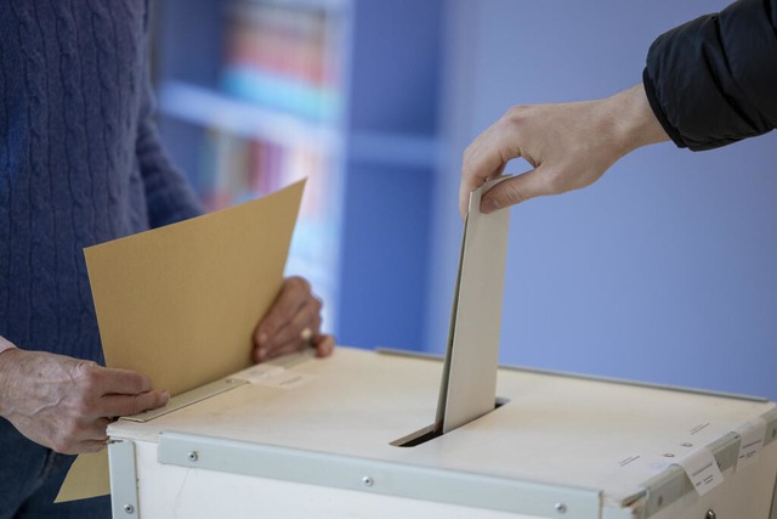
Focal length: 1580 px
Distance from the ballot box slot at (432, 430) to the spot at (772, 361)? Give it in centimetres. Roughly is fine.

Roughly 72 cm in a straight line.

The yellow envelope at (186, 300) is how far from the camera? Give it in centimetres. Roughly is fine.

130 cm from the camera.

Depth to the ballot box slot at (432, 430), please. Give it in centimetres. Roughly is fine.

Roughly 123 cm from the viewpoint.

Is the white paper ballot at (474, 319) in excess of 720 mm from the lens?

Yes.

